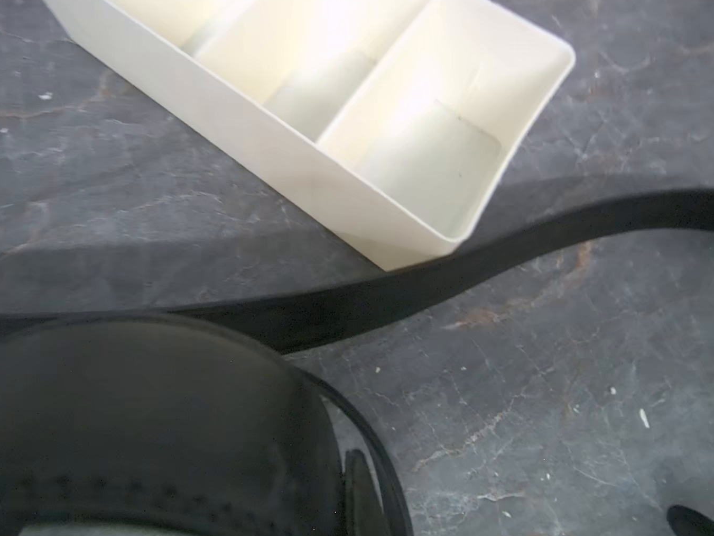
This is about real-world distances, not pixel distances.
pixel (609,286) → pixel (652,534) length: 12.4 centimetres
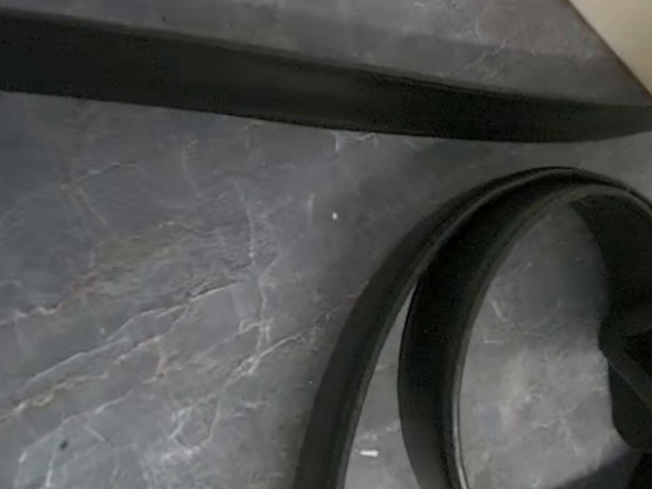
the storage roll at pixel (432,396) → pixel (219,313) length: 6.7 centimetres
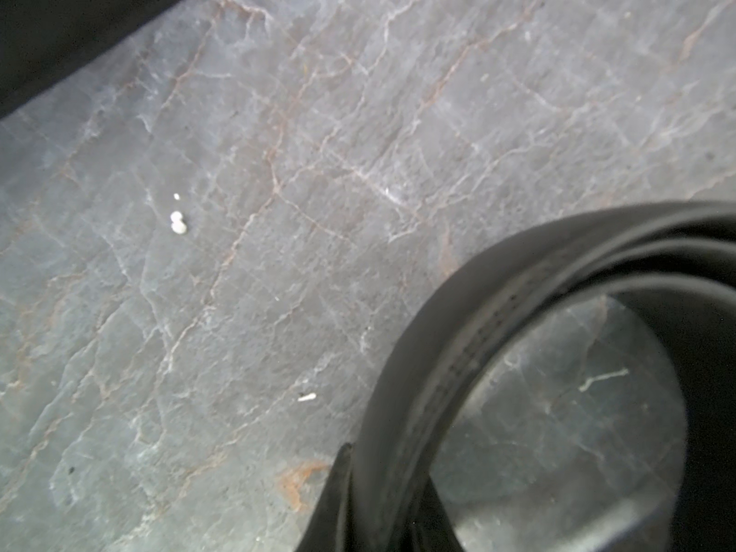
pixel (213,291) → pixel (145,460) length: 5.6 centimetres
